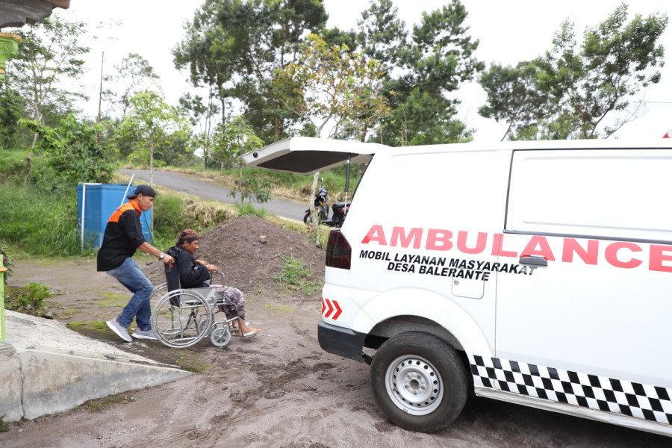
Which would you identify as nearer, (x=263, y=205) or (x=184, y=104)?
(x=263, y=205)

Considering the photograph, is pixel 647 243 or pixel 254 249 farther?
pixel 254 249

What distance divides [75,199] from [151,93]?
3.69m

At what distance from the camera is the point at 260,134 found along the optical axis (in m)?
30.3

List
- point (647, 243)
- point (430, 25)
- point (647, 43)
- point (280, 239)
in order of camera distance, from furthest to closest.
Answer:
point (430, 25) → point (647, 43) → point (280, 239) → point (647, 243)

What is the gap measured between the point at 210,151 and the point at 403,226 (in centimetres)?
1025

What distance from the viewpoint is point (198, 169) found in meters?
30.5

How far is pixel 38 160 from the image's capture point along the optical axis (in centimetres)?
1931

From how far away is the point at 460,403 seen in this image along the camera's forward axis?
329cm

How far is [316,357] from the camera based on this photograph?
5.18 metres

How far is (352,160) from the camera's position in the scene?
4.62 metres

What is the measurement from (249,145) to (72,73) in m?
13.9

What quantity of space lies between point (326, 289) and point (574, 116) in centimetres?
2303

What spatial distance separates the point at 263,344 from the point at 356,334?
2.21 metres

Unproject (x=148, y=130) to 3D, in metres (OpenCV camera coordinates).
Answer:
(-5.24, -2.61, 13.15)

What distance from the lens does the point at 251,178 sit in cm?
1216

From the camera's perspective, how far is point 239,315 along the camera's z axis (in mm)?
5531

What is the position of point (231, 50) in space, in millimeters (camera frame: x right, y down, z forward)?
(-6180, -10299, 27969)

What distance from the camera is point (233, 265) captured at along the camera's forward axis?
8.90 m

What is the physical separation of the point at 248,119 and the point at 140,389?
28.3 metres

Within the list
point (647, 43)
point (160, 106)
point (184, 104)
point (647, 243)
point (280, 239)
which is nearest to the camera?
point (647, 243)

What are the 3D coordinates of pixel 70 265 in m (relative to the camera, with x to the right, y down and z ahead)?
(-5.71, 0.89, 10.14)

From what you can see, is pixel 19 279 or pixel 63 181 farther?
pixel 63 181
